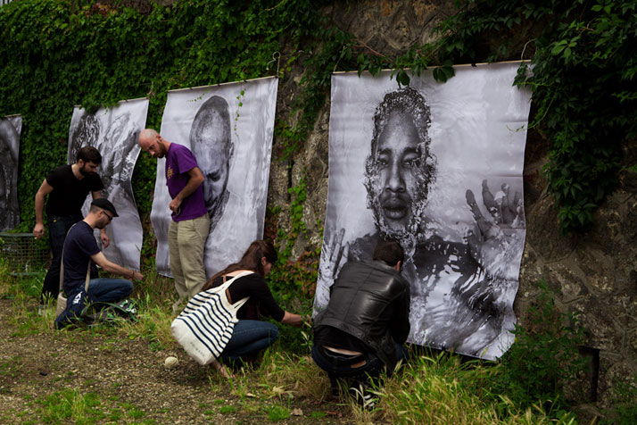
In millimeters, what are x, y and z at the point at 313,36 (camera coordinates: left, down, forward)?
(45, -1599, 5418)

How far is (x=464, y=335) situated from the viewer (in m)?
4.29

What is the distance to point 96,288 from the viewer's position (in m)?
6.09

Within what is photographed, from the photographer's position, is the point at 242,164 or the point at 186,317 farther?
the point at 242,164

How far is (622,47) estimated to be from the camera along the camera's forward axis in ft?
11.3

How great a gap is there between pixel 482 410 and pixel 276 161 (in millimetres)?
3172

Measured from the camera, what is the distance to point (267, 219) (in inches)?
231

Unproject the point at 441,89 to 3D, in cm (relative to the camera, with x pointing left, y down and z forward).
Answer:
(-92, -92, 448)

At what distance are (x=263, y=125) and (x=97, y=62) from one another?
11.1 feet

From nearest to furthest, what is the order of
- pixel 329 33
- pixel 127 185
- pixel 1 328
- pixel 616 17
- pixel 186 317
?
pixel 616 17 < pixel 186 317 < pixel 329 33 < pixel 1 328 < pixel 127 185

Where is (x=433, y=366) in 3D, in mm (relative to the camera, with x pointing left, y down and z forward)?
(-777, 1043, 4047)

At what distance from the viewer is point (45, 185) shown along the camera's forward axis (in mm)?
6867

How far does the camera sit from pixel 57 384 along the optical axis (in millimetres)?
4547

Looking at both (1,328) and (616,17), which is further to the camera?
(1,328)

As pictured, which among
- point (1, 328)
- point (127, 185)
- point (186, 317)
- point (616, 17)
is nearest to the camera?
point (616, 17)

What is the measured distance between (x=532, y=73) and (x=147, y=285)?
16.1ft

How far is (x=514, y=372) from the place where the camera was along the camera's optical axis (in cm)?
372

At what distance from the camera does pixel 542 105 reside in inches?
152

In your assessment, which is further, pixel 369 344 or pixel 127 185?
pixel 127 185

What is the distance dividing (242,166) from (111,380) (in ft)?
7.83

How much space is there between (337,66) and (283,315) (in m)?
2.20

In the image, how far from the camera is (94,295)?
19.8ft

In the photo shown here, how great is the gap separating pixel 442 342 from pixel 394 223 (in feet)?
3.25
